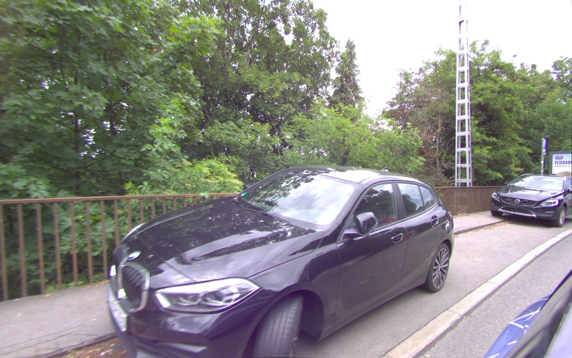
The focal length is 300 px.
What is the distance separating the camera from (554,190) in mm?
9117

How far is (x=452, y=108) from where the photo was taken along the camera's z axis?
16.4m

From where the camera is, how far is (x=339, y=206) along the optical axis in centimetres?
461

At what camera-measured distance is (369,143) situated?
10.9 m

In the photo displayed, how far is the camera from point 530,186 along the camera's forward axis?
9631 mm

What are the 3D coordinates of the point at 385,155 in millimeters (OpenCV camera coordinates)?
(4209, -775, 12005)

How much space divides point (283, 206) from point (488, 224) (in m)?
7.33

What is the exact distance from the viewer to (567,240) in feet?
22.9

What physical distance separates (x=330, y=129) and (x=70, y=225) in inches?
311

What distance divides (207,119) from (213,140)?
2.28 metres

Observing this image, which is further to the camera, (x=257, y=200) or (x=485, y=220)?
(x=485, y=220)

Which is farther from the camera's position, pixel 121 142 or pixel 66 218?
pixel 121 142

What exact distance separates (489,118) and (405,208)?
1965 cm

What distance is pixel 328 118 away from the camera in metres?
9.67

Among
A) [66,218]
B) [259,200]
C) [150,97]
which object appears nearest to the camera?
[259,200]

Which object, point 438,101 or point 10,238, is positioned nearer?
point 10,238

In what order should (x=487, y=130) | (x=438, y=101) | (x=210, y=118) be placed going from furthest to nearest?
1. (x=487, y=130)
2. (x=438, y=101)
3. (x=210, y=118)

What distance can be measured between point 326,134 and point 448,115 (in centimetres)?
1091

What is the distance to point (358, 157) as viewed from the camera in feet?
32.3

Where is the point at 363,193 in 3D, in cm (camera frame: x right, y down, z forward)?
(76, 16, 274)

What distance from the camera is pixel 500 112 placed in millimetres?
16492

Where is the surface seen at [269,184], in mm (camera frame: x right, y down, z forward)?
(-155, 107, 3597)

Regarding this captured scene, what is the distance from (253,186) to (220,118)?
10.5 meters
